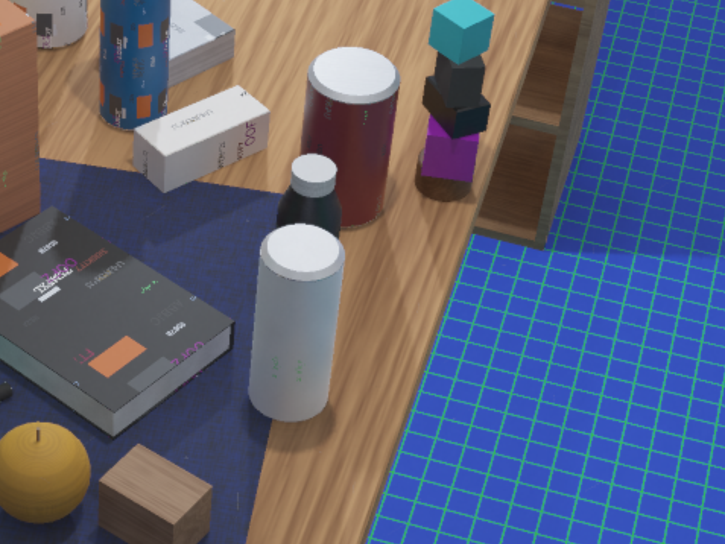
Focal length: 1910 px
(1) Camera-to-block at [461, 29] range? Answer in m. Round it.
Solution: 1.4 m
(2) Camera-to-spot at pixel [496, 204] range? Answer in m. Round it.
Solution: 2.9 m
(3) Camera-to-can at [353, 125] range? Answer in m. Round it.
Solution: 1.3 m
